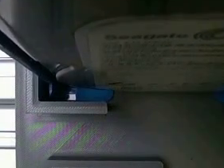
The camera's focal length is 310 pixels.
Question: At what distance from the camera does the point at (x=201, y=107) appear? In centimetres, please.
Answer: approximately 16.2 centimetres

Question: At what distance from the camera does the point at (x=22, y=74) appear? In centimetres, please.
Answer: approximately 16.0 centimetres

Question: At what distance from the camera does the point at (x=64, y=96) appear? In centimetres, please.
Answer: approximately 15.0 centimetres

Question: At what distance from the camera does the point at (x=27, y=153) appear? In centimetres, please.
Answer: approximately 15.5 centimetres

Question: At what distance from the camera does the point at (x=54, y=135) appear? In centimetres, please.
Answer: approximately 15.7 centimetres

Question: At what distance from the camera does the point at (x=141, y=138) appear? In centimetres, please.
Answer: approximately 15.9 centimetres

